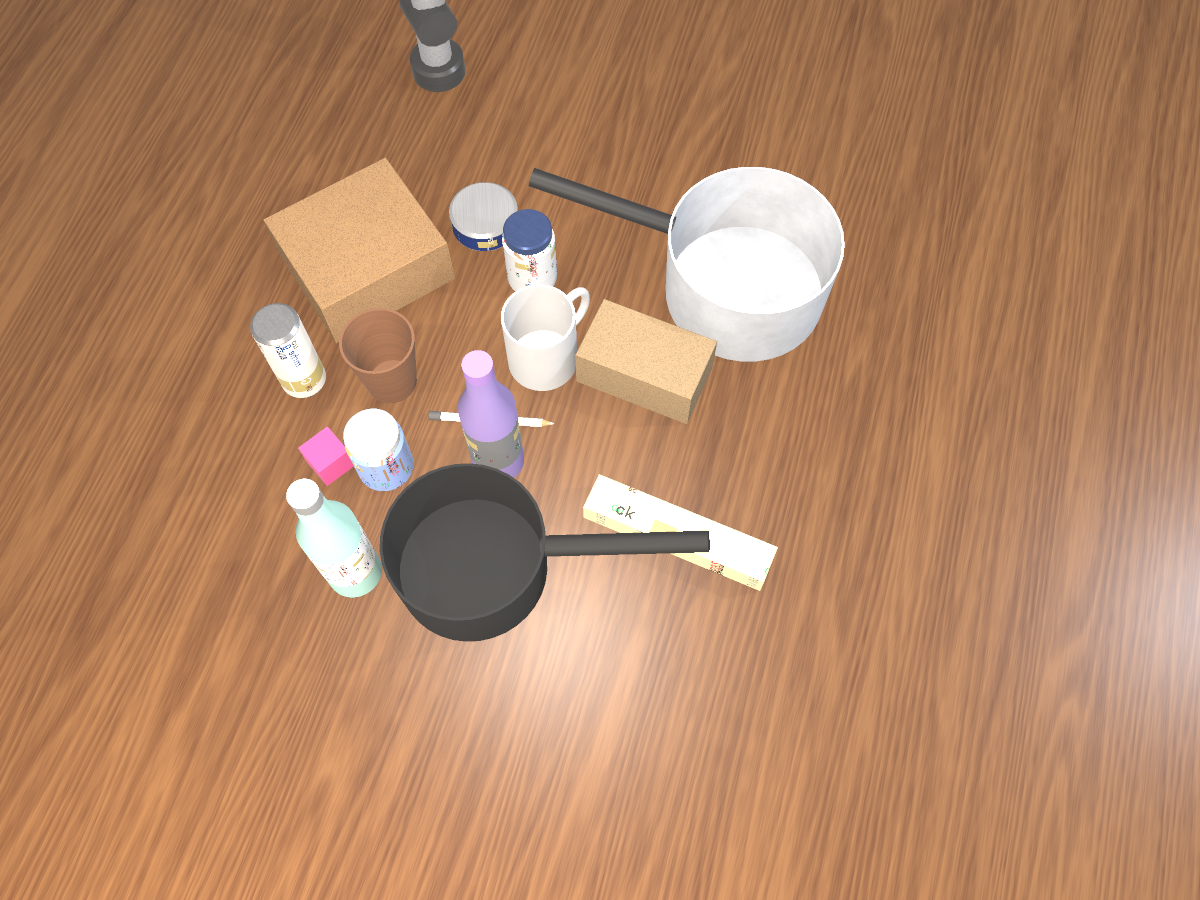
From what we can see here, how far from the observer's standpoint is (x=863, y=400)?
130.7 cm

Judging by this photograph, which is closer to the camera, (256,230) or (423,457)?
(423,457)

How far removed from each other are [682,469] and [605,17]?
2.259 feet

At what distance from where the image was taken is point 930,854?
3.620 ft

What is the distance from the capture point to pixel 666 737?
1150mm

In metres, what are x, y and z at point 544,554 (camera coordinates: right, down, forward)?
(-0.057, 0.107, 1.140)

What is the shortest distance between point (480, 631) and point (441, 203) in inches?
22.66

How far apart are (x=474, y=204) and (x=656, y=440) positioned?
379 mm

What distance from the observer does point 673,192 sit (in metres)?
1.428

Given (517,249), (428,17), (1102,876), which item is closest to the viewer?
(1102,876)

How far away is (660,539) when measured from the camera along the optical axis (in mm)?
1114

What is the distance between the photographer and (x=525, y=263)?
1.292m

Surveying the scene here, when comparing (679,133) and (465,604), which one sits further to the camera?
(679,133)

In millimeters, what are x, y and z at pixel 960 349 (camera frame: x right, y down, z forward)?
(433, -121, 1334)

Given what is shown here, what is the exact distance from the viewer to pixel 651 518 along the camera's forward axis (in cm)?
121.1

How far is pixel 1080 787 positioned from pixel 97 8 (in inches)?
62.61

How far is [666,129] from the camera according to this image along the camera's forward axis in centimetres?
146.9

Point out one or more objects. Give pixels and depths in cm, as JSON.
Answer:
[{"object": "box", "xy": [361, 246], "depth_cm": 130.2}]
